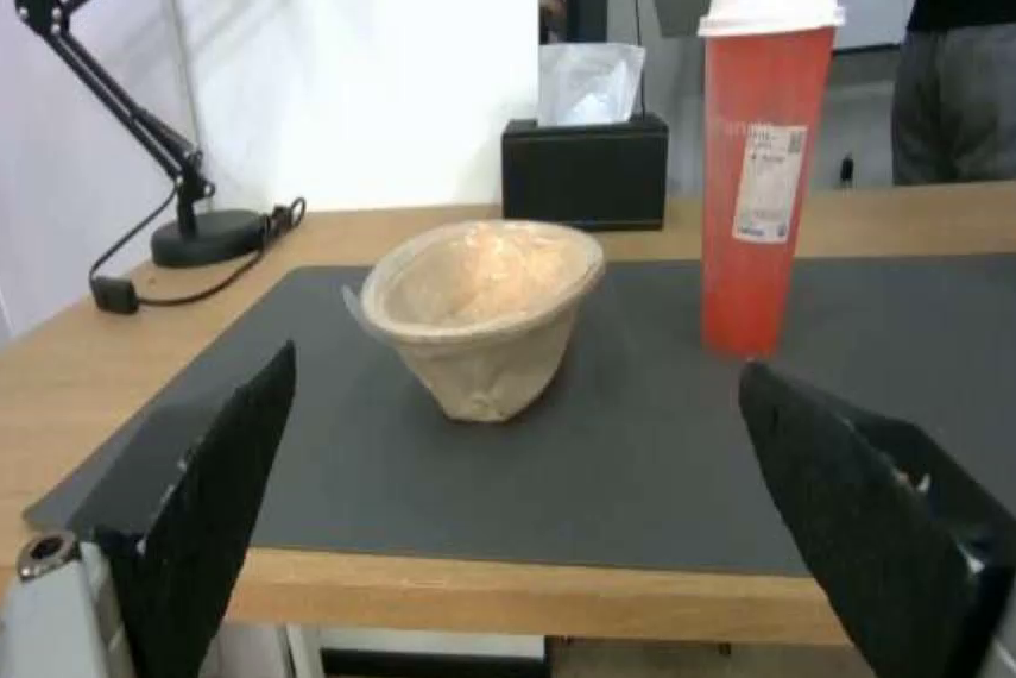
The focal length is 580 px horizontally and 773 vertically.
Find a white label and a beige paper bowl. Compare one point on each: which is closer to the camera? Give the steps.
White label: at (775, 148), depth ≈ 37.0 cm
Beige paper bowl: at (473, 299), depth ≈ 45.2 cm
Comparison: 37.0 < 45.2
Answer: white label
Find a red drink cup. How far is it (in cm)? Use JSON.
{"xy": [767, 35], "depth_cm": 34.9}
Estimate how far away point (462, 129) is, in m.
0.847
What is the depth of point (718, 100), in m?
0.384
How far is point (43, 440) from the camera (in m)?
0.403
